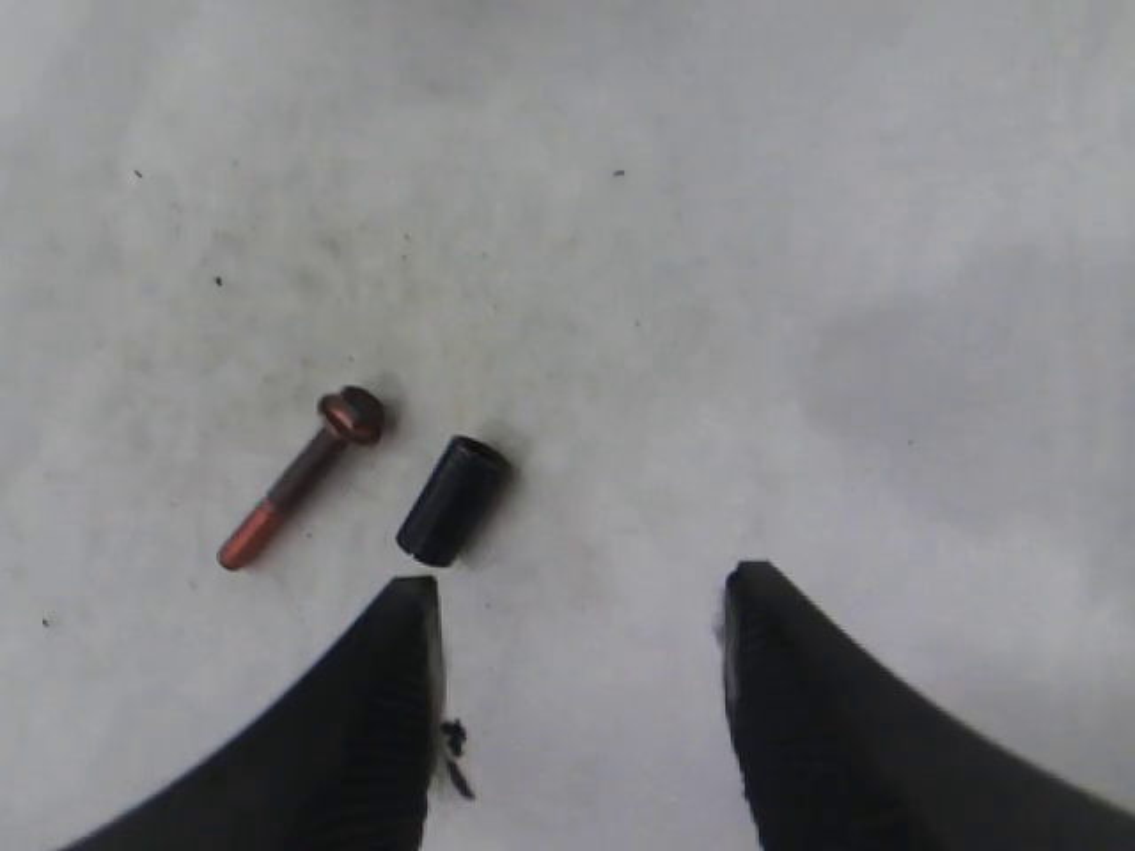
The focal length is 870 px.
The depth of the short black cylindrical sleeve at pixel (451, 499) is 21.8 cm.
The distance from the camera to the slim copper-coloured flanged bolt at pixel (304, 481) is 24.6 cm.
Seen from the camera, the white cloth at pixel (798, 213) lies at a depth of 20.4 cm.
